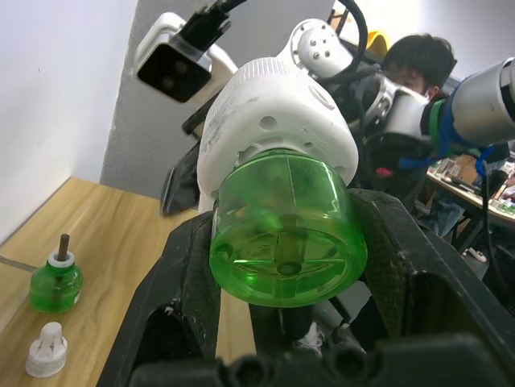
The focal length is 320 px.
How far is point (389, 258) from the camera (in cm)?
6.8
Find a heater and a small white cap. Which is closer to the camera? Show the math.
Heater: pixel (274, 114), depth ≈ 9.9 cm
Small white cap: pixel (47, 355), depth ≈ 25.8 cm
Depths: 9.9 < 25.8
Closer to the camera: heater
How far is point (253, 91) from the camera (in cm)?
10.5
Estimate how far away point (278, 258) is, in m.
0.083
